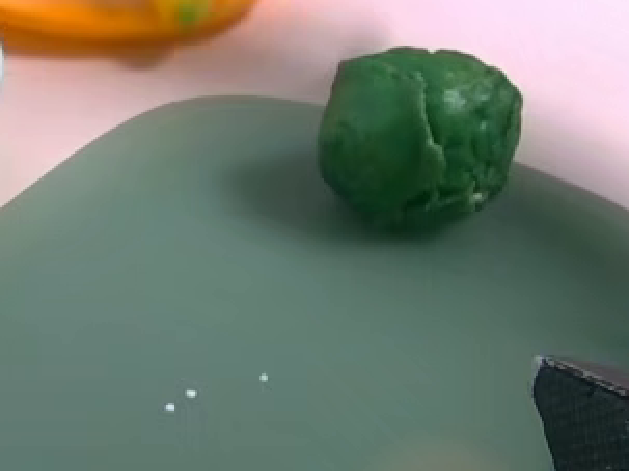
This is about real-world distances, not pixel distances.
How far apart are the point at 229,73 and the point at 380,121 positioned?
114 mm

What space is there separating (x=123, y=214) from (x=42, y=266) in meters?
0.04

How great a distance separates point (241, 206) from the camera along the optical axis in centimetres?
27.4

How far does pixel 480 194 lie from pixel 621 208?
0.07 m

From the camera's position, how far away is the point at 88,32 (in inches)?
13.68

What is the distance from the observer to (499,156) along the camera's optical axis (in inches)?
10.78

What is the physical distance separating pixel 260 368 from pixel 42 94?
16.5 centimetres

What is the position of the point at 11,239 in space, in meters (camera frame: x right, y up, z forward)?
(-0.092, -0.001, 0.241)

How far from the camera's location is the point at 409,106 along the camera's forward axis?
261mm

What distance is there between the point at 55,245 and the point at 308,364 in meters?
0.09

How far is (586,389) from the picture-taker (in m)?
0.09

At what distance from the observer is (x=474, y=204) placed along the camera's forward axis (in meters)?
0.28

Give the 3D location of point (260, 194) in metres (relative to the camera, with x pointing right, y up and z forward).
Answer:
(-0.019, 0.014, 0.281)

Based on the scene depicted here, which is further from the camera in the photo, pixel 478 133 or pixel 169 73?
pixel 169 73

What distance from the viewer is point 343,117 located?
26.3 cm

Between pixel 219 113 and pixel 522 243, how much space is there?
12.2 centimetres

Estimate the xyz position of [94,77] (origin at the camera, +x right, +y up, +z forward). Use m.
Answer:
(-0.090, 0.065, 0.334)

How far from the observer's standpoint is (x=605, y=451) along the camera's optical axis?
90 millimetres

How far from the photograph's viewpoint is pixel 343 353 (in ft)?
0.74
